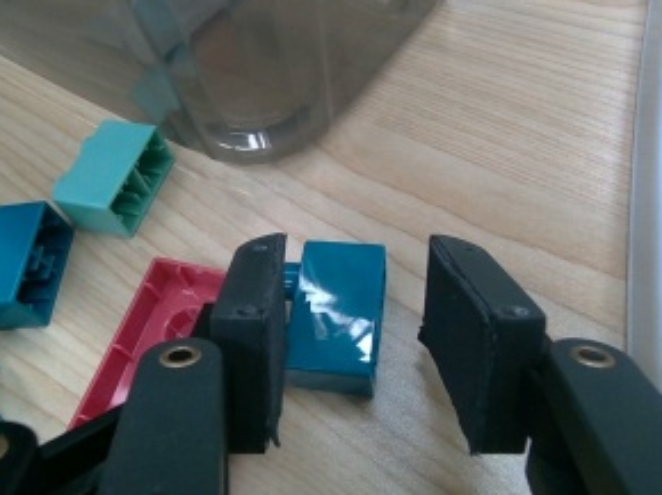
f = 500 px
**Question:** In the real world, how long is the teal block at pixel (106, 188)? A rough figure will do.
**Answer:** 3 cm

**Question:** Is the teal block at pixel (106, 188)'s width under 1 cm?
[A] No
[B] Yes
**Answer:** [A]

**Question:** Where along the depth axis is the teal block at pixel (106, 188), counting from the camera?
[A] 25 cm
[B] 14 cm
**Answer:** [B]

